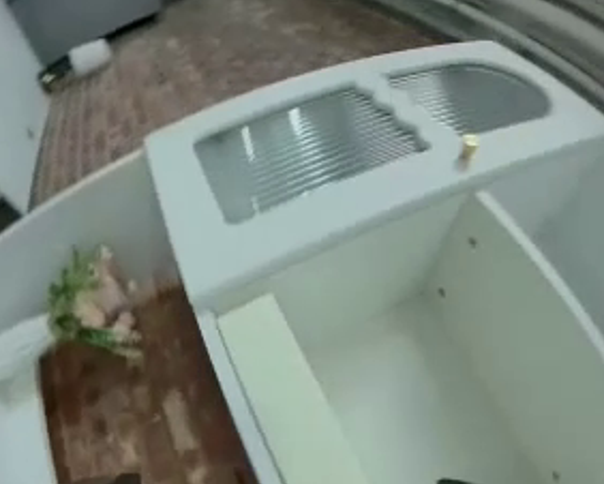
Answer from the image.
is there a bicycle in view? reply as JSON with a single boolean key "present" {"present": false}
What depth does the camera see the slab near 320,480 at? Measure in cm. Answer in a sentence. In this image, the depth of the slab near 320,480 is roughly 19.2 cm.
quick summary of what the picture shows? A white cabinet with an open compartment and ribbed clear door panels stands on a reddish-brown brick-patterned floor, with a bunch of pink flowers and green leaves to the left.
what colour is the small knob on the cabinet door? gold
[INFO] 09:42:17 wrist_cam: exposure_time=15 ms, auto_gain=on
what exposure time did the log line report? 15 ms
